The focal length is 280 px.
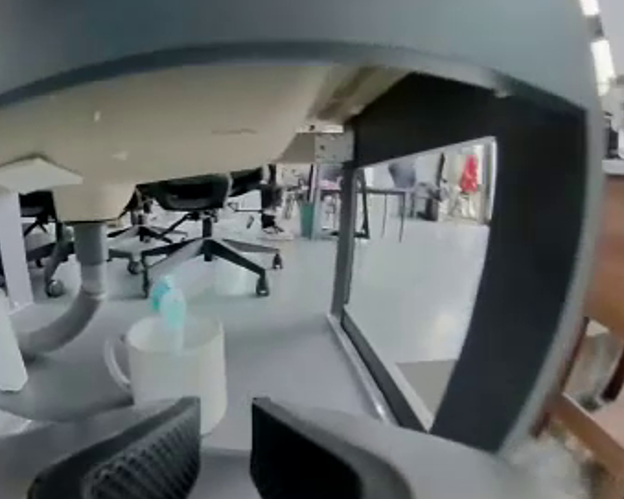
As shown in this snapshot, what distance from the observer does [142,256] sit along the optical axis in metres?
1.028

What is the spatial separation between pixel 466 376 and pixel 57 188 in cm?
37.5

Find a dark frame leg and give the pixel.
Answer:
(523,262)

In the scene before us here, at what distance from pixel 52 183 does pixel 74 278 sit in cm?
99.6

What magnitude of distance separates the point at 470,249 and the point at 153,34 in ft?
8.160

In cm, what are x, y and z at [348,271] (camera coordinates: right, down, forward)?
(6.0, 3.6, 46.7)

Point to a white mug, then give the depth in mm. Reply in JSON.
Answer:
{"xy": [173, 365], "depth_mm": 171}

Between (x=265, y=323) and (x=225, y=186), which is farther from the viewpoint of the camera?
(x=225, y=186)

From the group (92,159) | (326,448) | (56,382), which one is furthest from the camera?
(56,382)

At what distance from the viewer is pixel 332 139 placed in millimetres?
437

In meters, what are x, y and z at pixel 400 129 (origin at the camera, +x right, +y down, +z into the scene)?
(0.093, -0.119, 0.280)

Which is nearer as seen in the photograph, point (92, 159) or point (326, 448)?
point (326, 448)

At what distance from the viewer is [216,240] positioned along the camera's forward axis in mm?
999

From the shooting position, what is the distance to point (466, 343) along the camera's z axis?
18.7 cm

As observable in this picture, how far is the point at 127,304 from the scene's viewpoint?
688 millimetres

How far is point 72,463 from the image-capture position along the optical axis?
37mm

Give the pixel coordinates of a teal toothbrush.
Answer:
[166,297]

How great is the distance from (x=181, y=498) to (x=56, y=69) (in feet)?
0.539

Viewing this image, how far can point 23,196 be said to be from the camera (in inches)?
23.68

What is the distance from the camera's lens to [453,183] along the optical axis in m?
4.734
